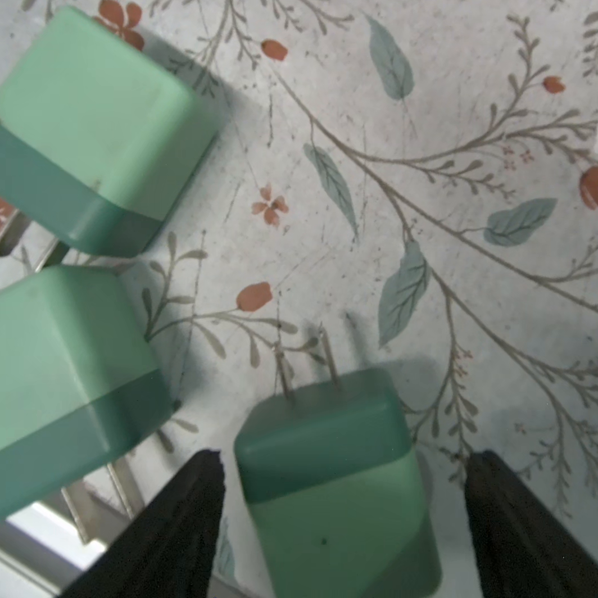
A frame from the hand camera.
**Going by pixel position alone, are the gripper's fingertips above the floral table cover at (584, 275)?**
no

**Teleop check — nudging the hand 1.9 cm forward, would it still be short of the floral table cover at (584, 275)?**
yes

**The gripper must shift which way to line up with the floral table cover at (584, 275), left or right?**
right

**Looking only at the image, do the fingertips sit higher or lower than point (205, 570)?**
higher

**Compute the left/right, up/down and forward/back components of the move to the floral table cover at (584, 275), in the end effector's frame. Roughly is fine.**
right 7 cm, up 3 cm, forward 4 cm

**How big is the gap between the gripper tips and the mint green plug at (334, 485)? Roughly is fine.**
around 1 cm

